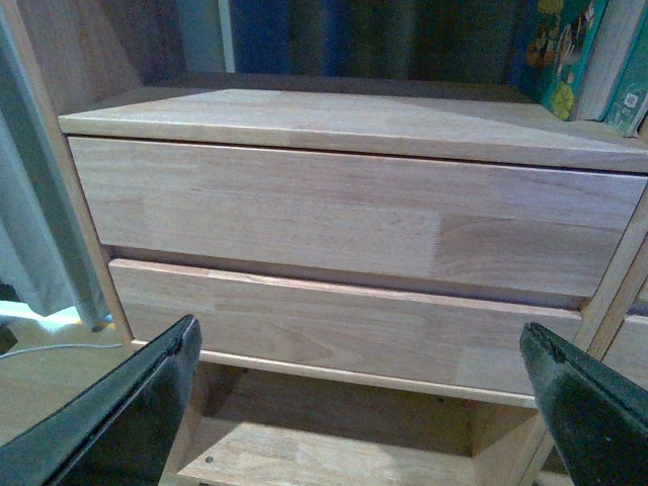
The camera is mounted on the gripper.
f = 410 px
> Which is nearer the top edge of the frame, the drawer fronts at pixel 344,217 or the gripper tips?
The drawer fronts at pixel 344,217 is closer to the top edge than the gripper tips.
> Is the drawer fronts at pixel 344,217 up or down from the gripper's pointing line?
It's down.
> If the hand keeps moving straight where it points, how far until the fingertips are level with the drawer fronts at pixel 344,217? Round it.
About 28 cm, forward only.
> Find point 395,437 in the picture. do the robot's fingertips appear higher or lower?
In the picture, the robot's fingertips appear higher than point 395,437.
